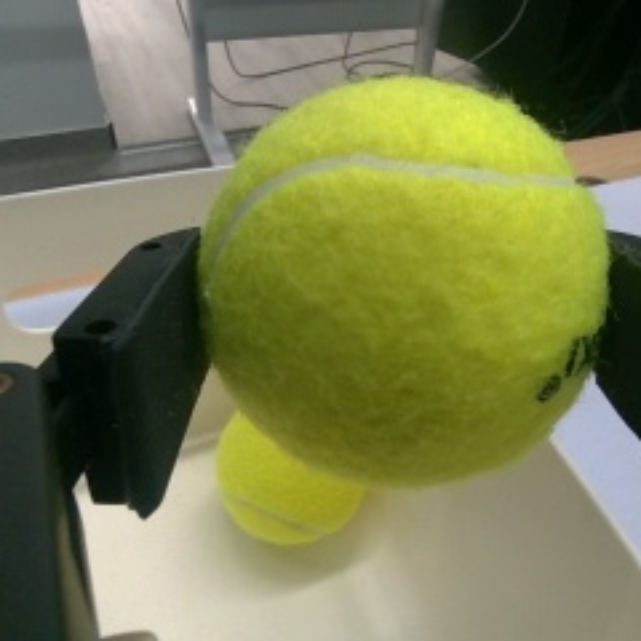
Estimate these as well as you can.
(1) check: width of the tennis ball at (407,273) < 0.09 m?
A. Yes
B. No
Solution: A
